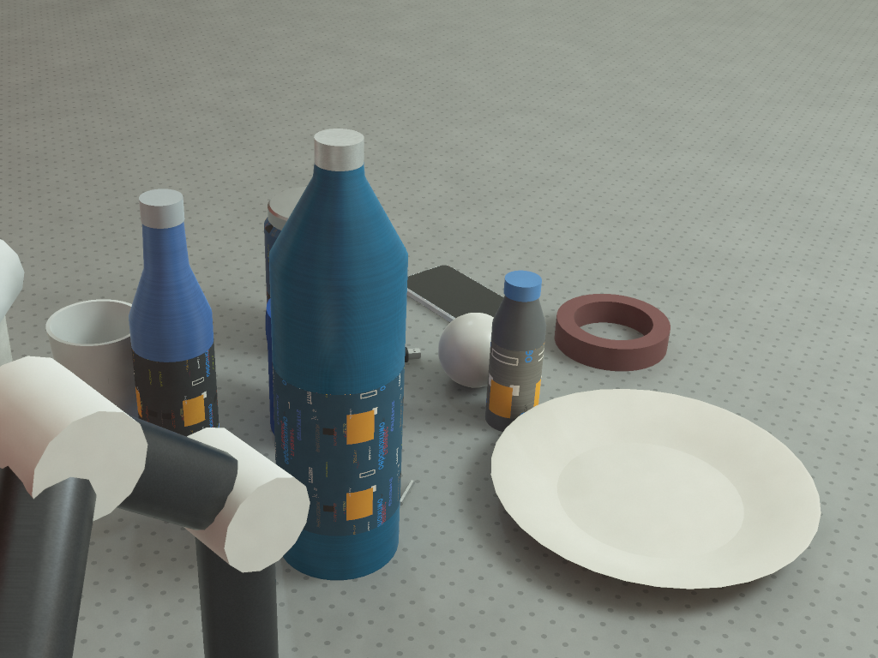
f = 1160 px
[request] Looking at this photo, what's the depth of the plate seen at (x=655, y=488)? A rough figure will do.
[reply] 36 inches
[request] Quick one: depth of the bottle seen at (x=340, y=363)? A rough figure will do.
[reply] 28 inches
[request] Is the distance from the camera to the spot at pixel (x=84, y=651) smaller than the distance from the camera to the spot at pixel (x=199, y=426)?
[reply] Yes
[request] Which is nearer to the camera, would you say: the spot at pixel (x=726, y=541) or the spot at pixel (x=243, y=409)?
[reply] The spot at pixel (x=726, y=541)
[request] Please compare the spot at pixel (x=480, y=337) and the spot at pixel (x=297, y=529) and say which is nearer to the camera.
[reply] The spot at pixel (x=297, y=529)
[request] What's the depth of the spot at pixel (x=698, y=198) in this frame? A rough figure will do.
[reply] 57 inches
